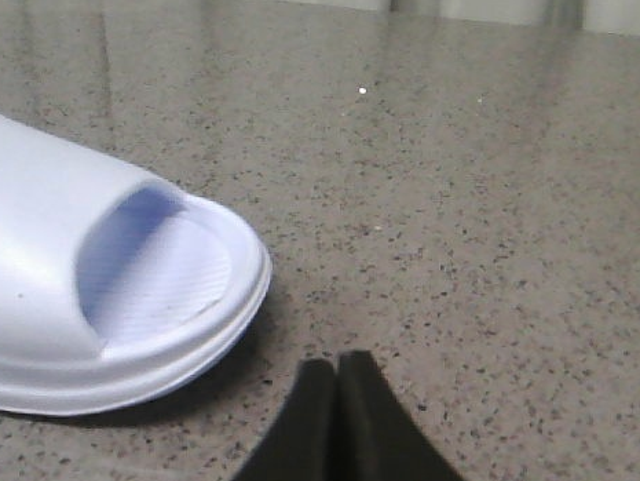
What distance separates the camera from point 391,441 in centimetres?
8.5

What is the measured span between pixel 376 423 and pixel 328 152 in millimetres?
263

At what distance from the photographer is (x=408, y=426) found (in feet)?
0.291

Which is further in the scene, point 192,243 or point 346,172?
point 346,172

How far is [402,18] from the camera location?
58.0 centimetres

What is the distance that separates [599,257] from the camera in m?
0.274

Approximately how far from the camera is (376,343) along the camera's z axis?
22.2 centimetres

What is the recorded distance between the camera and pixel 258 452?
0.084 metres

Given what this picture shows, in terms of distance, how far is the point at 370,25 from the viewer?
1.809ft

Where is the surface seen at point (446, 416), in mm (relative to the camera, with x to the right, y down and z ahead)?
(37, 51, 197)

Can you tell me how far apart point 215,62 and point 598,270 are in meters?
0.290

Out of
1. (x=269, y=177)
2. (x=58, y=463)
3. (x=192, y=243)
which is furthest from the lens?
(x=269, y=177)

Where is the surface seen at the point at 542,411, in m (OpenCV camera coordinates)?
(0.066, 0.051, 0.201)

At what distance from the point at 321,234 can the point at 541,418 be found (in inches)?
4.53

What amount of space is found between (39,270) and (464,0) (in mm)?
501

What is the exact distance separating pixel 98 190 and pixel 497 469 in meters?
0.140

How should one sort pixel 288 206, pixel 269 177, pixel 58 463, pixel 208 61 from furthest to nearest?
pixel 208 61
pixel 269 177
pixel 288 206
pixel 58 463

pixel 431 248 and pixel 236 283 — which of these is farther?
pixel 431 248

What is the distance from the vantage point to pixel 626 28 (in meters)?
0.576

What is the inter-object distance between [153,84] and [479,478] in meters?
0.312

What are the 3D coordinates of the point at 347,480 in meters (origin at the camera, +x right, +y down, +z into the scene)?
(0.004, 0.033, 0.093)

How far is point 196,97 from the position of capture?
39.6 cm

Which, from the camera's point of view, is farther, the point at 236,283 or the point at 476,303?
the point at 476,303
